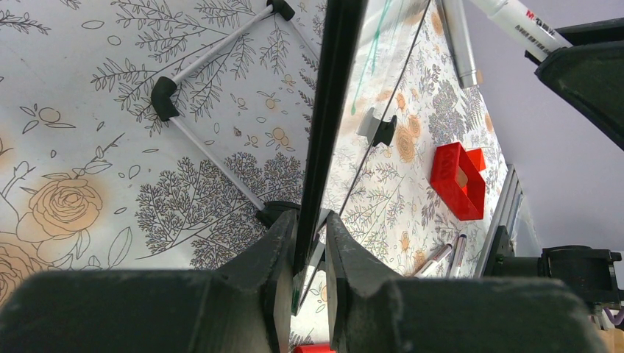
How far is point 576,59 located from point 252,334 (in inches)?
5.77

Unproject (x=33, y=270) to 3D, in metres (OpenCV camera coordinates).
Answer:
(-0.122, 0.039, 0.136)

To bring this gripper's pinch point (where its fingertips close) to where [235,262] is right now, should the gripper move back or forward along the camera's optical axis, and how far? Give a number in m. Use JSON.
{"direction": "back", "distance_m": 0.064}

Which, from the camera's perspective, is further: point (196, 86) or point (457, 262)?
point (457, 262)

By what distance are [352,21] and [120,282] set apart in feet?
0.178

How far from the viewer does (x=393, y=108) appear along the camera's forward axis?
379mm

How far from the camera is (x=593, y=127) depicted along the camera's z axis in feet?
1.986

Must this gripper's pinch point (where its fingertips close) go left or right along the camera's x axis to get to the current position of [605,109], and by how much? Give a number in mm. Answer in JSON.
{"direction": "right", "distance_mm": 121}

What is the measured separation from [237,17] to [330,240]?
205 millimetres

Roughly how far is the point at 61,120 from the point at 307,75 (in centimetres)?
18.7

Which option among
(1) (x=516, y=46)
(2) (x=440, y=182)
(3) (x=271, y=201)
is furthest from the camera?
(1) (x=516, y=46)

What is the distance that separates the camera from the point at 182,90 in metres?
0.198

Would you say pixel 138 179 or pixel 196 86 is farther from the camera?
pixel 196 86

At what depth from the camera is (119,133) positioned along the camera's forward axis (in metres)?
0.168

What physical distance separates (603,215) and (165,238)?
2.861ft

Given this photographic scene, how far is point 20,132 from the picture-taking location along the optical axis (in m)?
0.141

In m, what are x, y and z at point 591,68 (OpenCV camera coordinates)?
(0.106, -0.043, 0.119)

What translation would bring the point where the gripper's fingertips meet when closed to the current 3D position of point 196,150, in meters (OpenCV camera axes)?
(-0.071, -0.037, 0.048)

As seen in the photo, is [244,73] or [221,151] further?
[244,73]

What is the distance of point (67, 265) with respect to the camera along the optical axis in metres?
0.144

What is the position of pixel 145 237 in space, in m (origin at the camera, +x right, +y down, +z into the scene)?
(-0.091, 0.031, 0.169)

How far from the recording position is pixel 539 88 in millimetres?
614

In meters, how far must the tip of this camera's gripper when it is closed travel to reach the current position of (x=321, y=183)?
0.067

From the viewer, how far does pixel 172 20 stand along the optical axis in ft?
0.658

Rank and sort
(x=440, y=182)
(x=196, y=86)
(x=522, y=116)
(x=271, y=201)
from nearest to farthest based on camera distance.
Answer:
1. (x=196, y=86)
2. (x=271, y=201)
3. (x=440, y=182)
4. (x=522, y=116)

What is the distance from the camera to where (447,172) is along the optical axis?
403 millimetres

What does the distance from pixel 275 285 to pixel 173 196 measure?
0.135 metres
